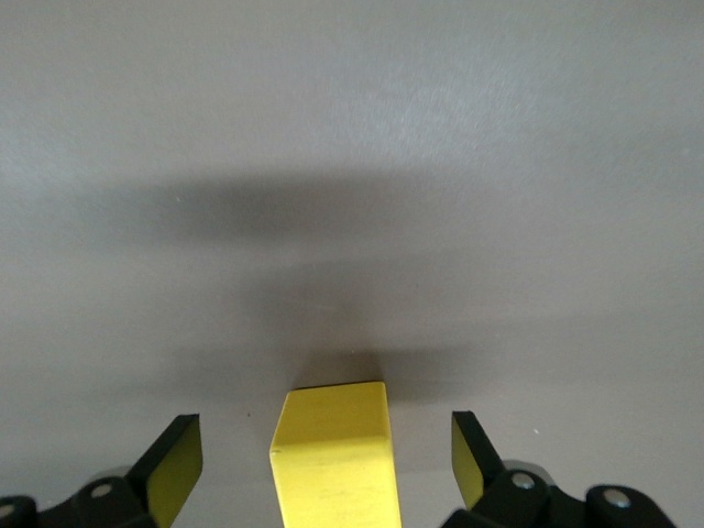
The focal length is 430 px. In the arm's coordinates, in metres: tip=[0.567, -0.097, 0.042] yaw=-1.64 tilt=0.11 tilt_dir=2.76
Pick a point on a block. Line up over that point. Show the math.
Block: at (336, 453)
Spot straight below the gripper: (335, 361)
Gap right in the image ≈ 0.003 m
Gap up in the image ≈ -0.019 m
Image right, in the arm's axes = (cos(yaw), sin(yaw)) = (cos(-1.64), sin(-1.64)) = (-0.069, -0.998)
Image up, in the arm's axes = (-sin(yaw), cos(yaw)) = (0.998, -0.069)
Move = gap right * image right + gap up * image up = 0.003 * (-0.069, -0.998) + (-0.019) * (0.998, -0.069) = (-0.019, -0.002) m
New position = tip + move = (0.567, -0.097) + (-0.019, -0.002) = (0.548, -0.099) m
Length of the move = sqrt((-0.019)^2 + (-0.002)^2) = 0.019 m
Lined up to begin with (within 0.02 m)? 0.019 < 0.02, so yes
